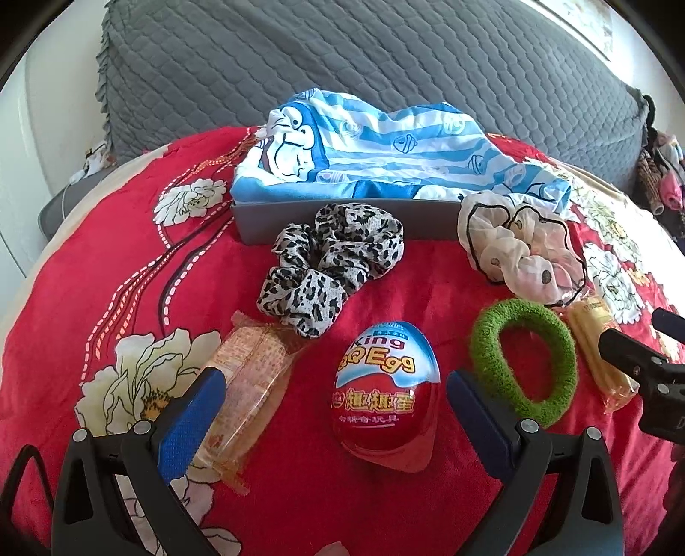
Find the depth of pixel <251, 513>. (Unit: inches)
3.2

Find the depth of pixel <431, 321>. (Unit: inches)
6.0

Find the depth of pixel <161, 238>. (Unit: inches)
8.0

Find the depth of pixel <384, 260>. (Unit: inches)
6.2

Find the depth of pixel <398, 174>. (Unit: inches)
11.2

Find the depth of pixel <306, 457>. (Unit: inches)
4.2

